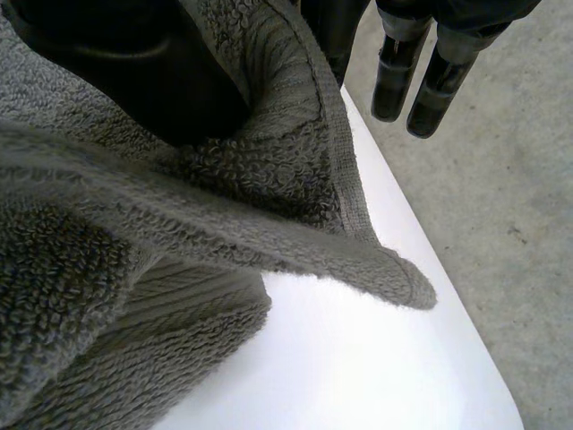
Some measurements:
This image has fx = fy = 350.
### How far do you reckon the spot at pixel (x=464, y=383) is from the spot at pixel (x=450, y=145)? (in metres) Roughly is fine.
Best guess: 0.31 m.

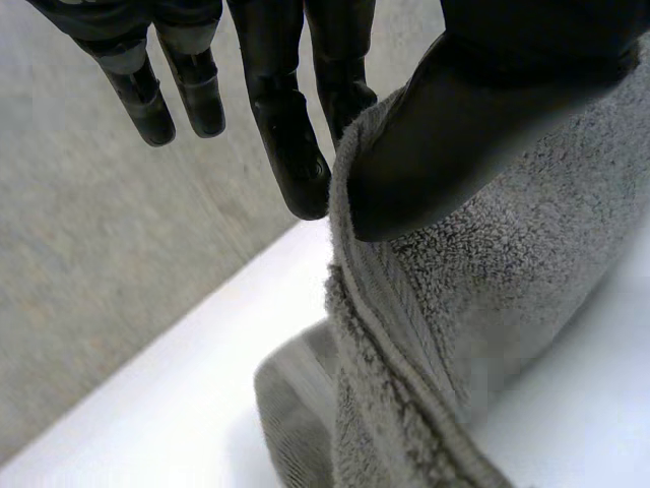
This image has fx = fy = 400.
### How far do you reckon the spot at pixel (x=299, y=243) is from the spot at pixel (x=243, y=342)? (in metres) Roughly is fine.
Best guess: 0.24 m.

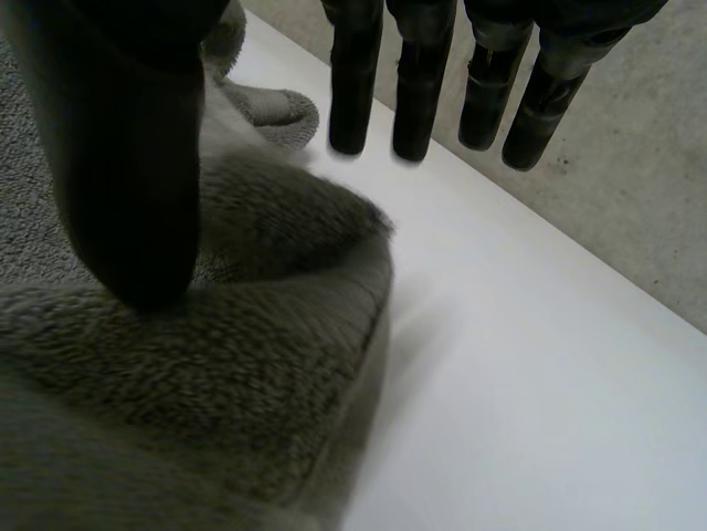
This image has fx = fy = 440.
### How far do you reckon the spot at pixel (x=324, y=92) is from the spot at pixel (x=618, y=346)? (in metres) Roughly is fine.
Best guess: 0.48 m.

